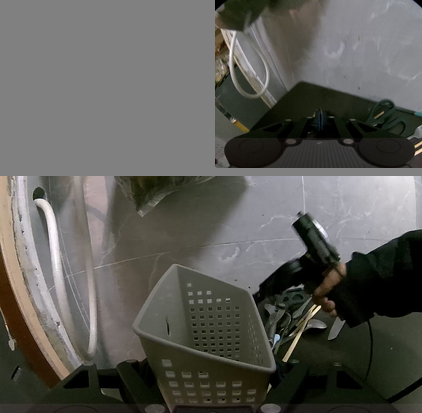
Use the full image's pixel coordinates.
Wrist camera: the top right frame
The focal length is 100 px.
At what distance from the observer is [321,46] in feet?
0.605

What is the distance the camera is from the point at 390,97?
0.490ft

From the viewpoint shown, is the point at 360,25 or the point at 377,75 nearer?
the point at 360,25

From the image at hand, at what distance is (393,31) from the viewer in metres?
0.086

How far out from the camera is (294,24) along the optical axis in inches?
7.17

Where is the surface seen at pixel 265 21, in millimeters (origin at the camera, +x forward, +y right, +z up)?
(233, -170, 203)

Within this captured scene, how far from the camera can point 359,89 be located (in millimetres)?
193

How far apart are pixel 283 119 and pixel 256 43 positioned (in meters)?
0.382

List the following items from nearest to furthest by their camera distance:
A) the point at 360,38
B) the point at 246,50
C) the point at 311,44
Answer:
the point at 360,38, the point at 311,44, the point at 246,50

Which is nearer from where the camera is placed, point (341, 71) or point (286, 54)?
point (341, 71)

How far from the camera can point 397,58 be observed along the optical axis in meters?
0.102

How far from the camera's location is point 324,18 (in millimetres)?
137

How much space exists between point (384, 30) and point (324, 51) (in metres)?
0.121

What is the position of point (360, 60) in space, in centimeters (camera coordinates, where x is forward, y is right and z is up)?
(15.0, 7.1, 4.0)

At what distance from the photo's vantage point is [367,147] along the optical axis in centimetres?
4.5

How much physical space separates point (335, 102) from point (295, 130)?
17.0 centimetres

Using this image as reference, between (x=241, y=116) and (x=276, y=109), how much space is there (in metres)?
0.741

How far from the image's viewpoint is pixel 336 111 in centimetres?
21.0

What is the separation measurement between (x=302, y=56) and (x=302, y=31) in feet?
0.239

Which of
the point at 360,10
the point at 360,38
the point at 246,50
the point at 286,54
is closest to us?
the point at 360,10

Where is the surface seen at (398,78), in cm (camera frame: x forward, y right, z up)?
(11.8, 12.9, 1.0)

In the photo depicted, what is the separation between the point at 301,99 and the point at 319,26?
0.648 ft

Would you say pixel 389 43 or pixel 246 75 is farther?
pixel 246 75
